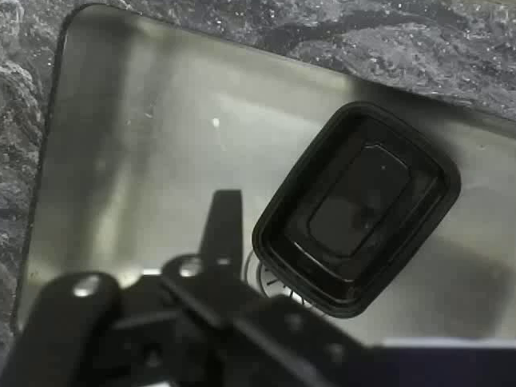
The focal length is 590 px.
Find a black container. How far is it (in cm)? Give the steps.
Pixel: (361, 201)
Opposite edges: (295, 165), (414, 254)
Apparent size = √((414 - 295)² + (254 - 165)²) = 149 px
Physical size ≈ 16.3 cm
Distance = focal length · physical size / apparent size = 590 · 16.3 / 149 = 64.5 cm
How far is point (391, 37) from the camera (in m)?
0.492
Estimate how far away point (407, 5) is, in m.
0.485
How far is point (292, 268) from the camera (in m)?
0.668
